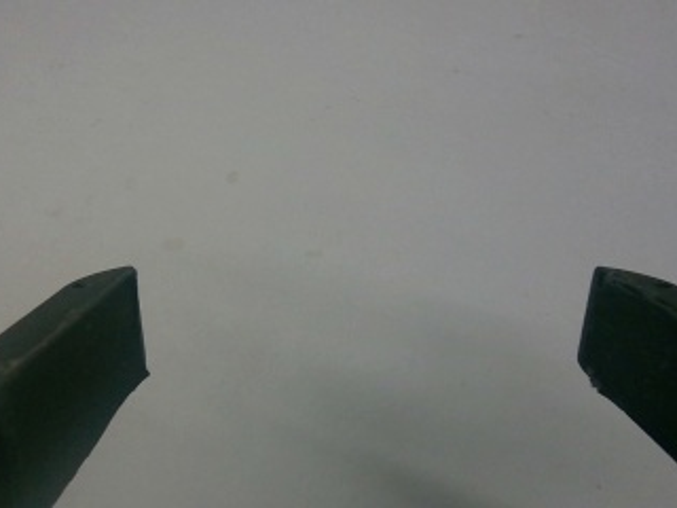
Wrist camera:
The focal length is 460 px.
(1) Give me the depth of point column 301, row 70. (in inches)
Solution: About 10.1 in from the camera.
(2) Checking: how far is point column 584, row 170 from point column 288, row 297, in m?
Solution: The distance is about 0.141 m.
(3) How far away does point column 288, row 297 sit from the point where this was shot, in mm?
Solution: About 166 mm.
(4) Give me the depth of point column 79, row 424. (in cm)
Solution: I'd say 7.0 cm.
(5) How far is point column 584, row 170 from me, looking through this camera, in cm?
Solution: 20.4 cm.
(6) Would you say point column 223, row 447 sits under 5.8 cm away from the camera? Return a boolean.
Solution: False
